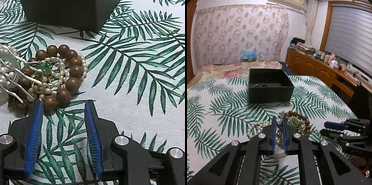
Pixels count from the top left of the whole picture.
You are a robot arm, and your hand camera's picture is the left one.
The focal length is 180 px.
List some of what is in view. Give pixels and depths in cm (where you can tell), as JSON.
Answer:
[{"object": "brown bead bracelet", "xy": [64, 74]}, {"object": "small green stone", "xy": [46, 67], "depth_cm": 18.6}]

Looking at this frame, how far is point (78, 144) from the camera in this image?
14.6cm

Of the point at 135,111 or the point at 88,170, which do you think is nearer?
the point at 88,170

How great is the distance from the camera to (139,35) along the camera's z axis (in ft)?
0.733

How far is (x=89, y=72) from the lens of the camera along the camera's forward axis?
0.193 meters

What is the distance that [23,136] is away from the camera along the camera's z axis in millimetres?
85

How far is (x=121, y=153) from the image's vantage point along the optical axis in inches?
3.19

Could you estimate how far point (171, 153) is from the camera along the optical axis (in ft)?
0.253

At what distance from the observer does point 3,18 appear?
11.09 inches

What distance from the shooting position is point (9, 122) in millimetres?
159

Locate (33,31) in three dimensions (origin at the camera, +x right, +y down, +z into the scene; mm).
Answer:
(-86, -89, 247)

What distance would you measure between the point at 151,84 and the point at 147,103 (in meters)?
0.024

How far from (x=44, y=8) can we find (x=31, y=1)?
0.90 inches

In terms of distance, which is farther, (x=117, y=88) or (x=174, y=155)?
(x=117, y=88)

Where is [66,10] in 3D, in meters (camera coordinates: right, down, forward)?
(-0.032, -0.106, 0.219)

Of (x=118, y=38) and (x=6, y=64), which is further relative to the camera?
(x=118, y=38)

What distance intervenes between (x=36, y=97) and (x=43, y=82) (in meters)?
0.017

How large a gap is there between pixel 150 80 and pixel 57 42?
0.126m
